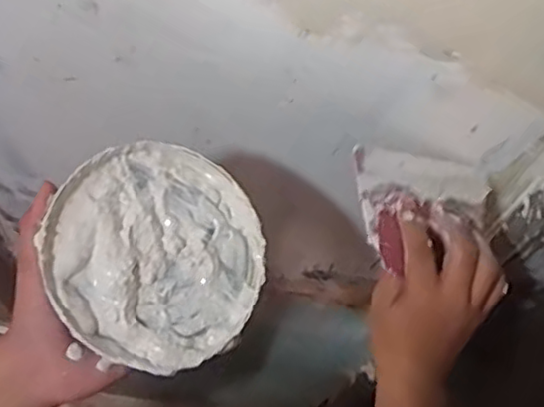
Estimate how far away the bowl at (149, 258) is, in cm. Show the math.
Opposite edges: (152, 141), (152, 374)
Real span ≈ 16.7 cm
Span in the image = 374 − 141 = 233 px
Focal length ≈ 670 px
Depth = focal length × real span / span in the image = 670 × 16.7 / 233 = 48.0 cm
